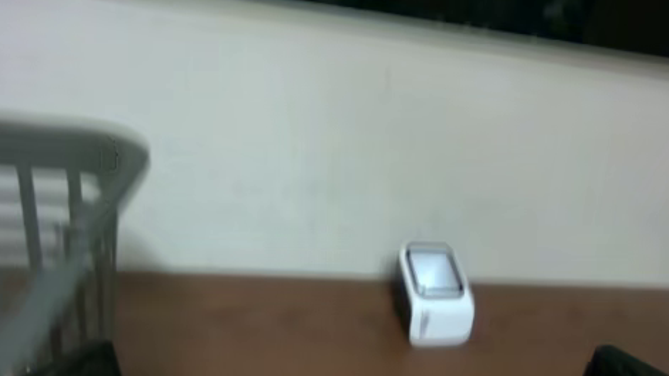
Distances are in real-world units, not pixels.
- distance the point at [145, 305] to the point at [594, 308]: 661 mm
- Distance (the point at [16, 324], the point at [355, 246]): 528 mm
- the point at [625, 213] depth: 713 mm
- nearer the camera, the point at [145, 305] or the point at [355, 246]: The point at [145, 305]
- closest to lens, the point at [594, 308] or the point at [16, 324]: The point at [16, 324]
